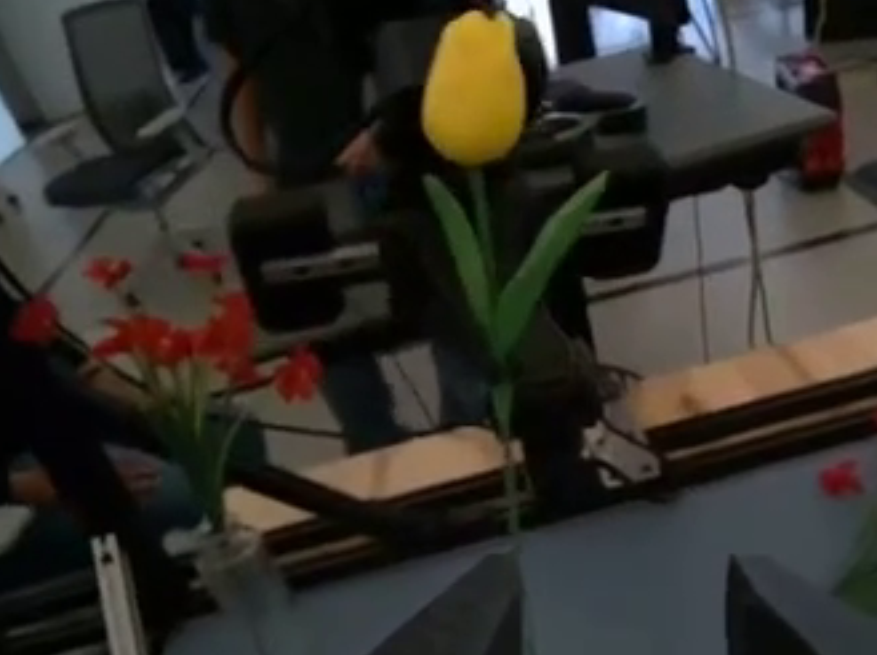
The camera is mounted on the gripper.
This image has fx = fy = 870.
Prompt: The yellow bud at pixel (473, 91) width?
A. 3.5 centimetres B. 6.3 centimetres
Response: A

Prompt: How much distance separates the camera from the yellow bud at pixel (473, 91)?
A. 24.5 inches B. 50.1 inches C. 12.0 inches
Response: C

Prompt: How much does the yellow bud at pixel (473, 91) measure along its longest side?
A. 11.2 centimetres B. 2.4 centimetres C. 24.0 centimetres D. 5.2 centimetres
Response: D

